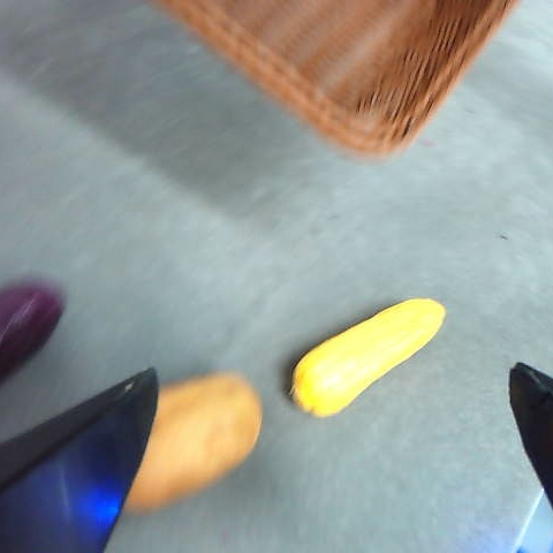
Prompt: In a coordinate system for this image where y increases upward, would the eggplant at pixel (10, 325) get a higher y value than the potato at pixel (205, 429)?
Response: yes

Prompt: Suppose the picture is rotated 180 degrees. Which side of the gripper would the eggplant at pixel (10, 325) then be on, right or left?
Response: right

